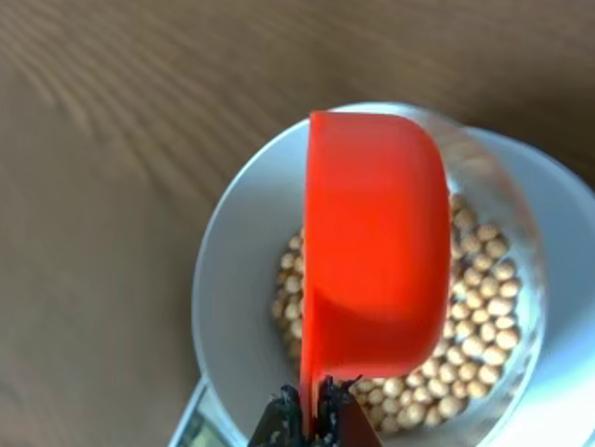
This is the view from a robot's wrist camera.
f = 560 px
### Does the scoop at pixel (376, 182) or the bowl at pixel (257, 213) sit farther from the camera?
bowl

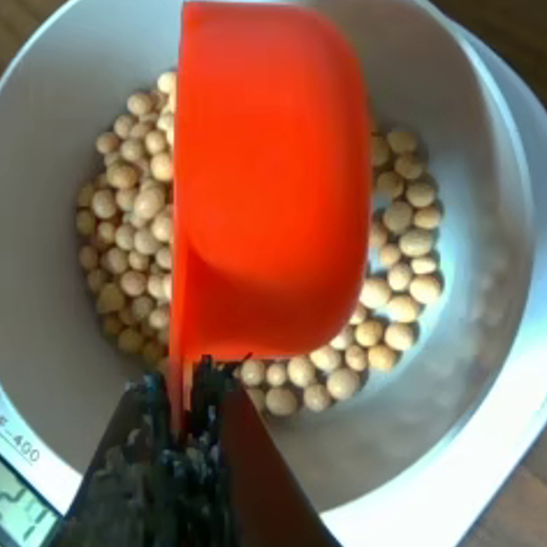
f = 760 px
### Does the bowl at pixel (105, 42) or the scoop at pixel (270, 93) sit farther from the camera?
bowl

